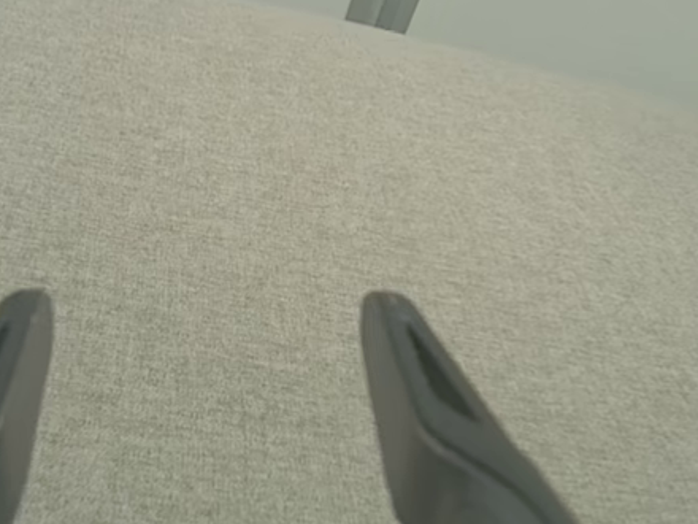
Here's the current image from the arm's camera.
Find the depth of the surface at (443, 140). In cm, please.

33.6 cm

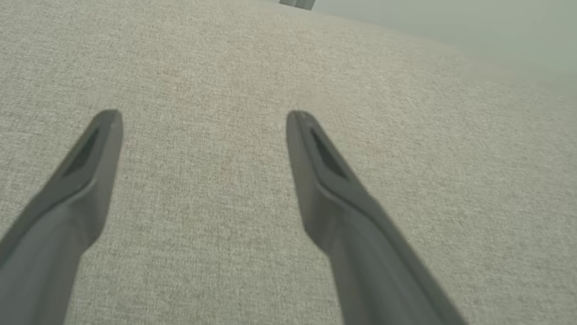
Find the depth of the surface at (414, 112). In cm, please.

32.5 cm

